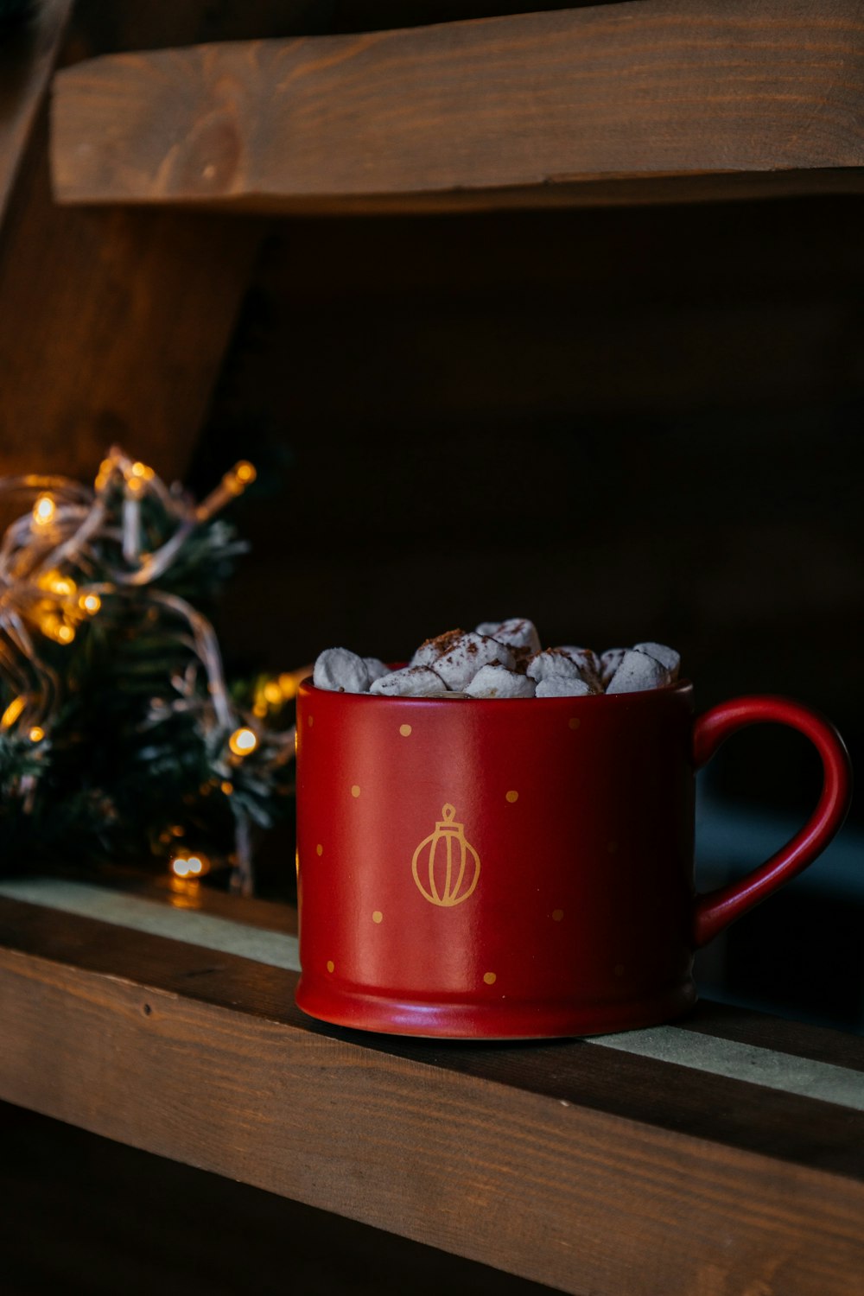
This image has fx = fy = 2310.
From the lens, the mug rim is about 0.514 meters away.
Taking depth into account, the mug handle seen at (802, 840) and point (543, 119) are 0.185 meters apart.
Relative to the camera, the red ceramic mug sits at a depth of 0.515 meters.
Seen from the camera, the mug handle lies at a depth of 0.530 meters.
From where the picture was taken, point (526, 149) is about 0.568 meters away.
